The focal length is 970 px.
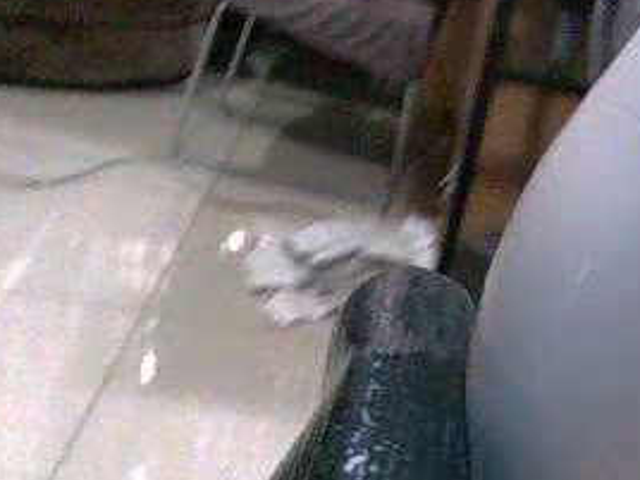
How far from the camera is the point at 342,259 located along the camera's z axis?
4.675ft

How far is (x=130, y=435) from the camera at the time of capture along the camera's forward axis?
112.9 cm

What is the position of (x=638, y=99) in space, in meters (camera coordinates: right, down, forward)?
(0.021, -0.009, 0.061)

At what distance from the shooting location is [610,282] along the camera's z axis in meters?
0.06

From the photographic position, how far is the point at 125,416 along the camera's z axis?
3.800 ft

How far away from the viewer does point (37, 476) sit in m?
1.05

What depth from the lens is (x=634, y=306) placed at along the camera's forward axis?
5.9 centimetres

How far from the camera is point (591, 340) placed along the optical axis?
6.1 centimetres

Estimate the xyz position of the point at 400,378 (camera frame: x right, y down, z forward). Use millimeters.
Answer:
(6, 10, 71)

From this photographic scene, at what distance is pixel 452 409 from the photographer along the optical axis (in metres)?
0.07

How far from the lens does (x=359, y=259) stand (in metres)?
1.43
